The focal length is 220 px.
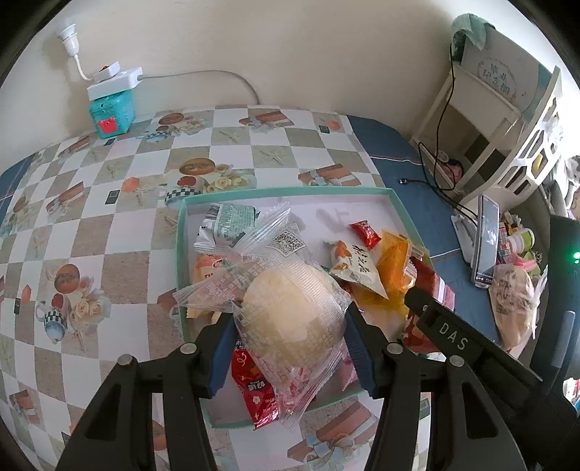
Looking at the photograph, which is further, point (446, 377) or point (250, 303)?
point (250, 303)

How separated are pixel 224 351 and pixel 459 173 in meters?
0.74

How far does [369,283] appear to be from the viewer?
210 millimetres

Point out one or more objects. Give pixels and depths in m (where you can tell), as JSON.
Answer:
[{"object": "teal-rimmed tray", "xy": [180, 232], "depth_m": 0.210}, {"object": "checkered tablecloth", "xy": [90, 217]}, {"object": "clear wrapper", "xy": [290, 318]}, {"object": "white power strip", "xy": [116, 83]}]

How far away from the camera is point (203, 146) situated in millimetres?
313

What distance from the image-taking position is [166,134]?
0.32 metres

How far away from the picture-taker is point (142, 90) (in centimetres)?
29.1

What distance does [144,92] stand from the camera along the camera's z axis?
0.30m

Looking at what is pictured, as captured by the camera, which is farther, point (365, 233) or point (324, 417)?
point (365, 233)

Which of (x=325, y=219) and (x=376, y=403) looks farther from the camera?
(x=325, y=219)

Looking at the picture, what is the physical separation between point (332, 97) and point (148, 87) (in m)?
0.41

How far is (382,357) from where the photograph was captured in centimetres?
7.1

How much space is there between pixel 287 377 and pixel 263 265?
0.07 metres

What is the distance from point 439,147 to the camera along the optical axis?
56.0 centimetres

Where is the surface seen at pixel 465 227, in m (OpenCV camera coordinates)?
(0.357, -0.044, 0.345)

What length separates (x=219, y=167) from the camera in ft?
0.97

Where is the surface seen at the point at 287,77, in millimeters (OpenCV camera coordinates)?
(-3, -359, 365)

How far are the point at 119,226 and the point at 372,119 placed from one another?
0.60m
